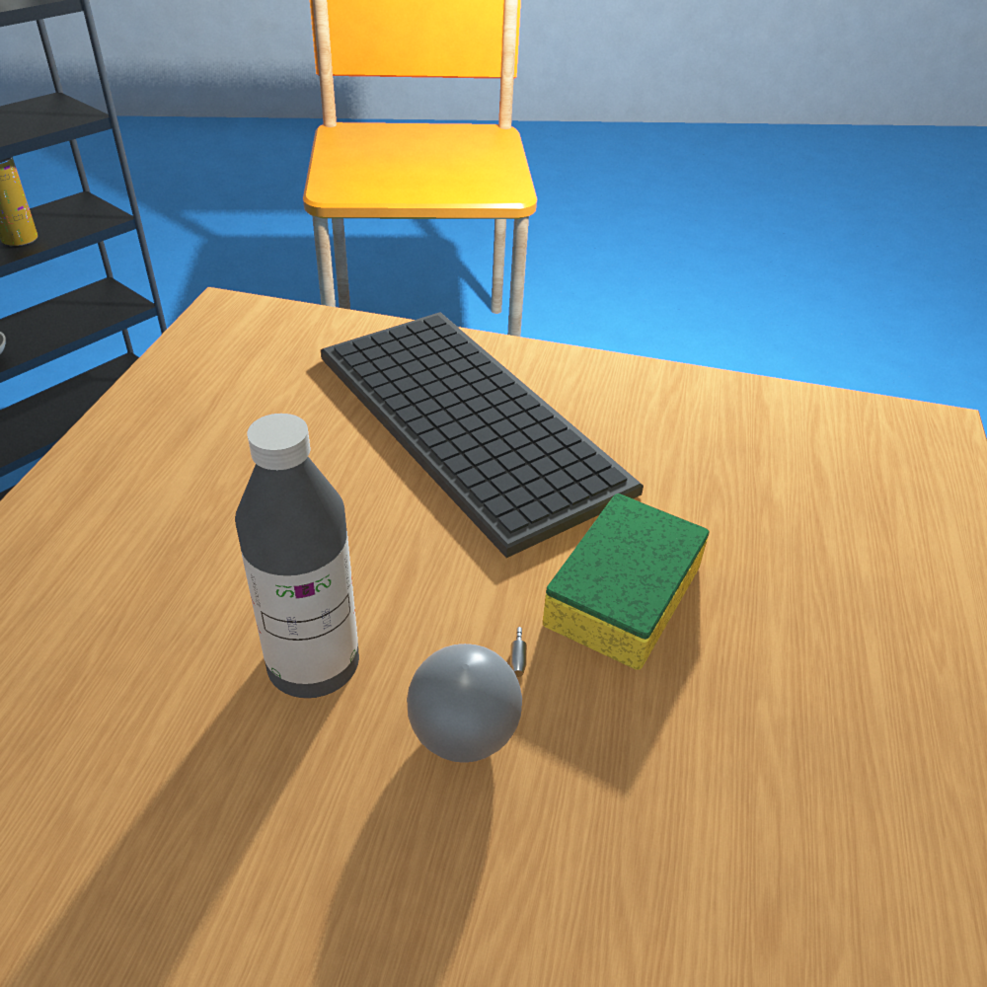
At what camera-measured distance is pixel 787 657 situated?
59.3cm

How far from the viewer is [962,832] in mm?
505

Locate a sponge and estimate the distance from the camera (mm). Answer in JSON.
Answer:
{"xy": [625, 579], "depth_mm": 588}

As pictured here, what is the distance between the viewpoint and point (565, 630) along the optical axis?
1.944ft

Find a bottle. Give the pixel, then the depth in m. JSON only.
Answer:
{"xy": [297, 563], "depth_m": 0.475}

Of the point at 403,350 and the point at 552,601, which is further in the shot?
the point at 403,350

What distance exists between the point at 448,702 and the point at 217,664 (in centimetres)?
17.4

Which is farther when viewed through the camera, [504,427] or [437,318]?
[437,318]

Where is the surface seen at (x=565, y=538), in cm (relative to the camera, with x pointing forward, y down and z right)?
(66.8, 3.4, 5.3)

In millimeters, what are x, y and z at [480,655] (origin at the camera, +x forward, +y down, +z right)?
(504, 92, -8)

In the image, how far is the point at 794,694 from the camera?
0.571 meters

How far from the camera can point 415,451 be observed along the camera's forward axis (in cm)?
72.0

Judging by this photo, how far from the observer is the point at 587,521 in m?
0.683

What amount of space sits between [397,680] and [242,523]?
0.156 metres

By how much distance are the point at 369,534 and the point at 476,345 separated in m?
0.250

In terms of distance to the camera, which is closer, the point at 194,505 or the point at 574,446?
the point at 194,505

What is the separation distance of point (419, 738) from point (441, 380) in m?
0.372

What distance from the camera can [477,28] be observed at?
5.994 ft

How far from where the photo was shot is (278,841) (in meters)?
0.486
